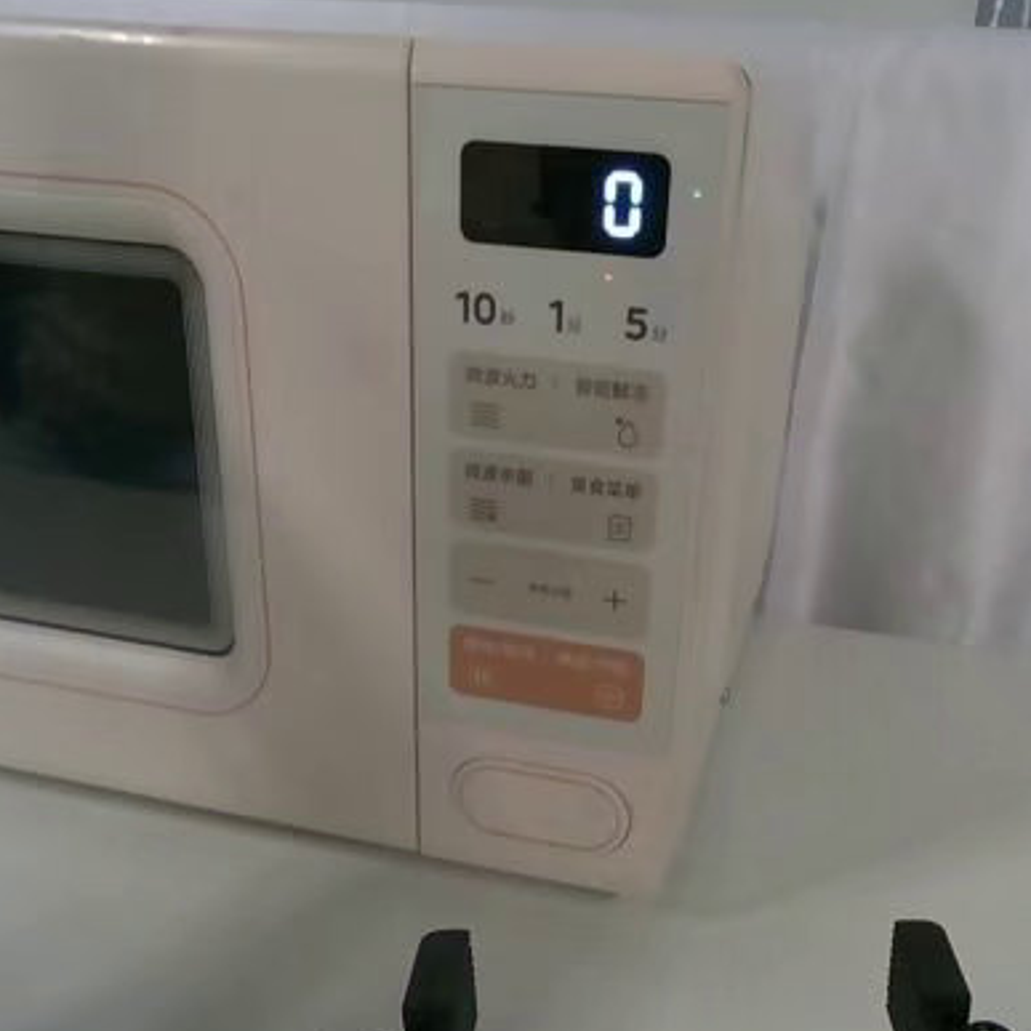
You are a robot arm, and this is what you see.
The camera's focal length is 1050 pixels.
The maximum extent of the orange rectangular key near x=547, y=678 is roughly 0.058 m.
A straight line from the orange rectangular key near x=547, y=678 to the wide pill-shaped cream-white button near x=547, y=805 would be 0.045 m long.
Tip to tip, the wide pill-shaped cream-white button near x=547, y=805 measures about 0.056 m.
